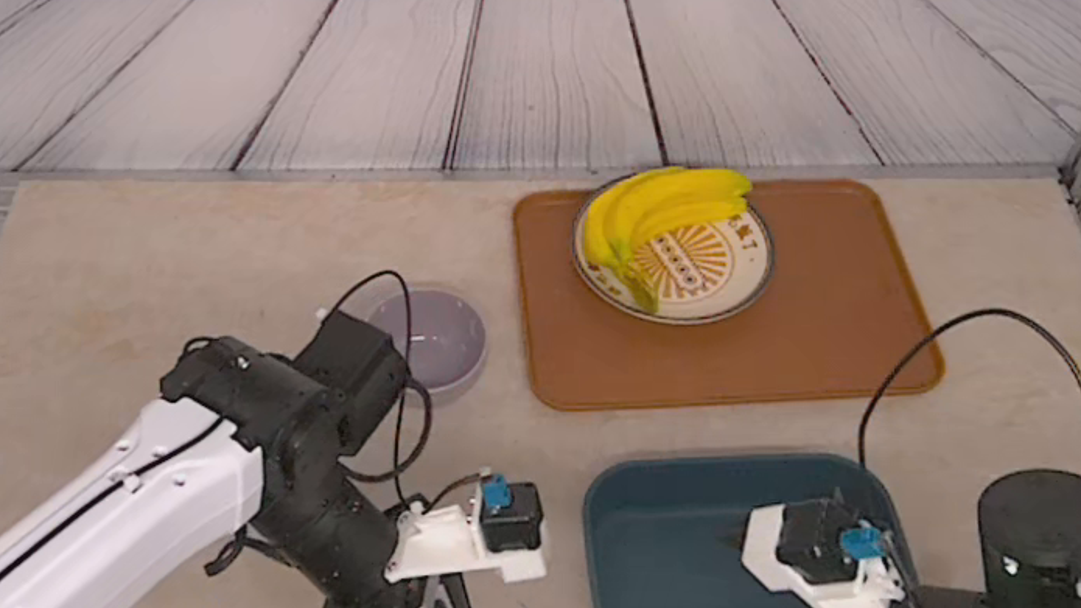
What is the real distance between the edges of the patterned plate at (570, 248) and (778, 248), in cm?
20.5
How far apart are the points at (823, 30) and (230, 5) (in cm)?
57.0
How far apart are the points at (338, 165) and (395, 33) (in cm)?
19.1
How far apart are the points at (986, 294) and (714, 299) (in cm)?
26.3
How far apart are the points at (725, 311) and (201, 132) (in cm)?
57.0
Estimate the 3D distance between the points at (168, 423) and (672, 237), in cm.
70.7
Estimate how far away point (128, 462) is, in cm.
53.6
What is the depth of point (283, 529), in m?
0.652
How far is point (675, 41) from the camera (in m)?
1.141
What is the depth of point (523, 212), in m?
1.192
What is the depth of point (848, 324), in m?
1.096
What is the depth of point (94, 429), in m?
1.049
